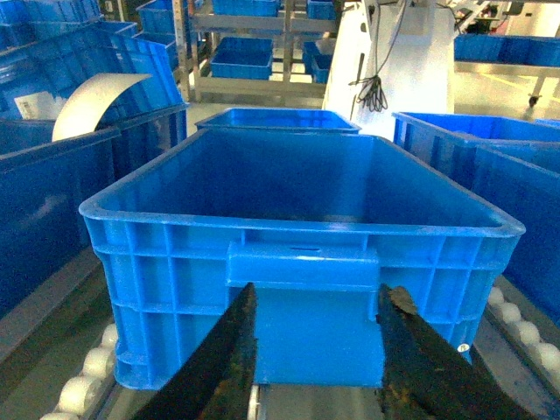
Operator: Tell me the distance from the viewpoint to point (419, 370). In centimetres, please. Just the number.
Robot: 7.2
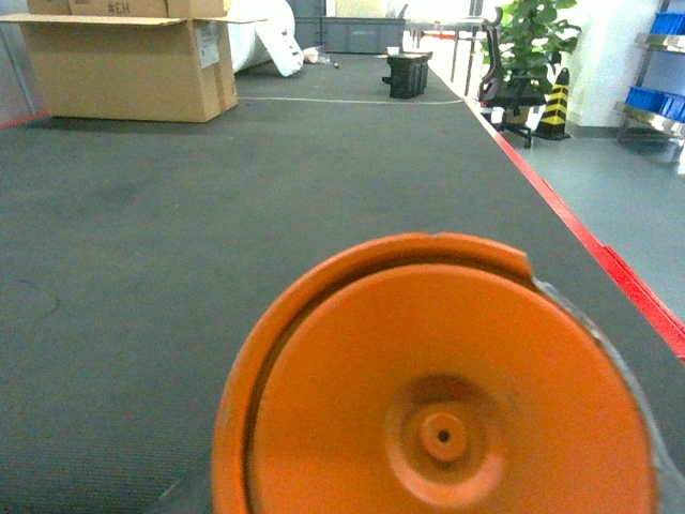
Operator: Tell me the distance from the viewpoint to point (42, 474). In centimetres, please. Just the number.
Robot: 31.1
